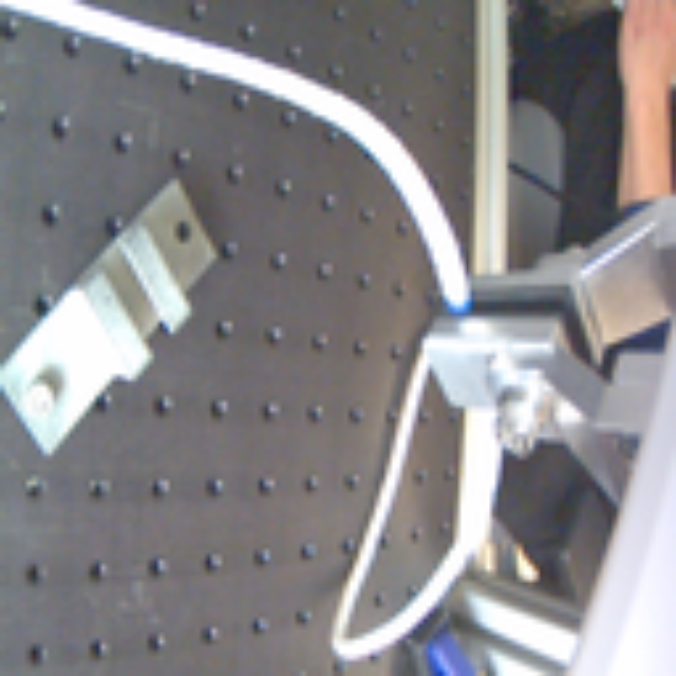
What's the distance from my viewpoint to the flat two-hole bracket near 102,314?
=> 166 mm
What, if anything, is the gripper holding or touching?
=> It is holding a white cable.
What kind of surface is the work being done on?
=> A dark board with rows of holes
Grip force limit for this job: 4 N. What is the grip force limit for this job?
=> 4 N
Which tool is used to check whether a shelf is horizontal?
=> A spirit level
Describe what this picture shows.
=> A metal gripper is at a white cable over a dark board with rows of holes, and a silver metal bracket lies nearby.
